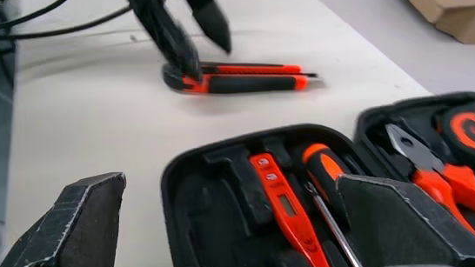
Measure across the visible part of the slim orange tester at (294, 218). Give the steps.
True size ≈ 1.8 cm
Opposite edges: (279, 226), (306, 212)
Apparent size = √((306 − 279)² + (226 − 212)²) = 30 px
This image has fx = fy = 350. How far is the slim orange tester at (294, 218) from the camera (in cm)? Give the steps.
Depth = focal length × true size / apparent size = 350 × 1.8 / 30 = 21.0 cm
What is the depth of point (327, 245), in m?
0.196
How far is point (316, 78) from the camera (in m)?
0.330
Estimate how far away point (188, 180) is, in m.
0.229
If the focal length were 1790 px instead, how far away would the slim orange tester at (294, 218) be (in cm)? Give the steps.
Depth = focal length × true size / apparent size = 1790 × 1.8 / 30 = 107.4 cm
